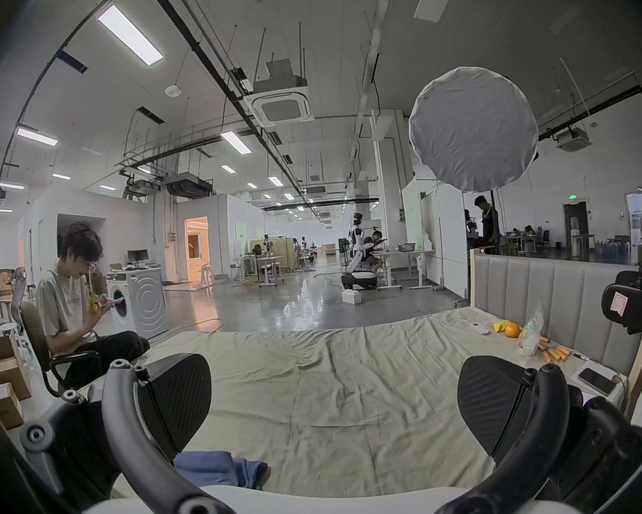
Prompt: Estimate the distance that separates the point at (340,116) and the point at (282,131). Report lengths in metres.
Response: 2.16 meters

Prompt: Which is nearer to the camera, would you say: the point at (271,177) or the point at (467,174)?
Response: the point at (467,174)

Prompt: Which of the point at (282,131) and the point at (500,162) is at the greater distance from the camera?
Response: the point at (282,131)

Prompt: What's the as-the-crow-flies distance from the point at (271,177) to the point at (500,162), in metres?
Response: 7.58 meters

Prompt: Does the point at (187,95) or the point at (160,193) sit farther from the camera?
Response: the point at (160,193)

Prompt: Would you say the point at (340,116) lies more than 5 meters from where the camera is? Answer yes or no.
Response: yes

